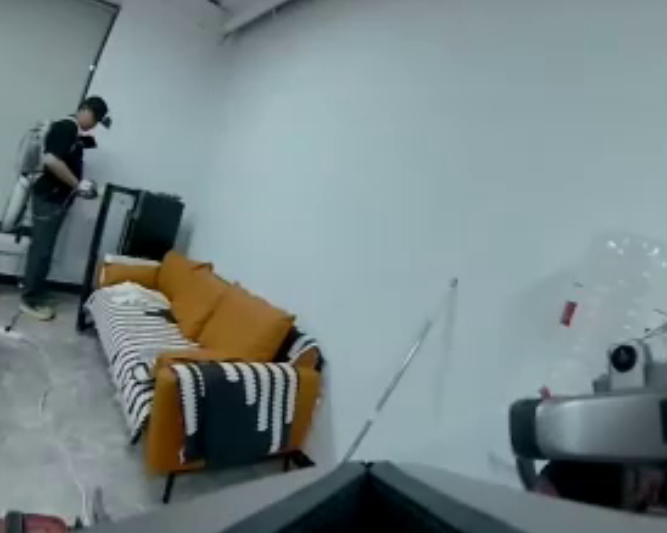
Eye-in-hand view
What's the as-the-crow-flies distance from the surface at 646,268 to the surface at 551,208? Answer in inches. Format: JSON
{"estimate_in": 16.4}

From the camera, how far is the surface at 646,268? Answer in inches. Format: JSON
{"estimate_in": 25.6}

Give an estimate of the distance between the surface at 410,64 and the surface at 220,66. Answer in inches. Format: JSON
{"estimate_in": 98.0}

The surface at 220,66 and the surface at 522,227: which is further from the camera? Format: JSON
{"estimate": "surface at 220,66"}

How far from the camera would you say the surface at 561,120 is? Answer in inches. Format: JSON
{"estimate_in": 40.6}

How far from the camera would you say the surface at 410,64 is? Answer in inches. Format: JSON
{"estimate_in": 61.0}

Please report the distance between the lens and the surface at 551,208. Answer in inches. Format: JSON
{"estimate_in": 40.3}

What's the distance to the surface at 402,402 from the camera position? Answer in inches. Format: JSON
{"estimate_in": 50.9}

